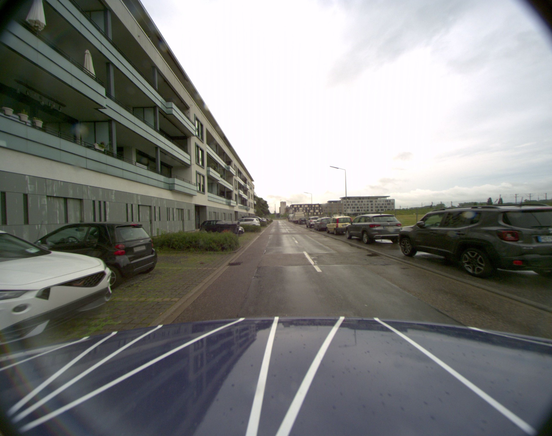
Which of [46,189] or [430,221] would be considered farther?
[46,189]

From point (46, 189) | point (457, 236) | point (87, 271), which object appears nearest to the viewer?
point (87, 271)

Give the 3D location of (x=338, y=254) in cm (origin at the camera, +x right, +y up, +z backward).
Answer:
(272, -154, -862)

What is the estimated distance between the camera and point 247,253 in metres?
9.71

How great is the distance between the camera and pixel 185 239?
9368 mm

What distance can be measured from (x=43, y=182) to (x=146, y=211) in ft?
22.1

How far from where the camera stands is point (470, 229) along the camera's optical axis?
4794 millimetres

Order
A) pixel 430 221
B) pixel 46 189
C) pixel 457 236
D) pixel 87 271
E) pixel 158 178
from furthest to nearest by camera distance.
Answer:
pixel 158 178 → pixel 46 189 → pixel 430 221 → pixel 457 236 → pixel 87 271

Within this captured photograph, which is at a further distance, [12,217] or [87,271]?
[12,217]

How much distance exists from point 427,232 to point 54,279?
8.55 m

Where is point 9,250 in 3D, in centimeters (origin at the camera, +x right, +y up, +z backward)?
(-457, -52, -331)

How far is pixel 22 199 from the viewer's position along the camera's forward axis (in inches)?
305

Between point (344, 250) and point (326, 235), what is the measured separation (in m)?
8.14

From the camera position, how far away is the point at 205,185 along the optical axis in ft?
88.1

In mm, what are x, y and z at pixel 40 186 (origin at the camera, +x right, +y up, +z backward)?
(-10020, 1417, -8217)

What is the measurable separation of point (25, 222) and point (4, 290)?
874cm

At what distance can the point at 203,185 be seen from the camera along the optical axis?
26518 millimetres

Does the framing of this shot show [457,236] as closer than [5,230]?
Yes

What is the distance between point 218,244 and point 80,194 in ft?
25.2

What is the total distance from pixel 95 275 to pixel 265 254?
628cm

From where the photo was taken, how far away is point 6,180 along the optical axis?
7219mm

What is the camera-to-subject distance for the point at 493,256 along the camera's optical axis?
4.16 metres

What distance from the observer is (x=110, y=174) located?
38.7 feet
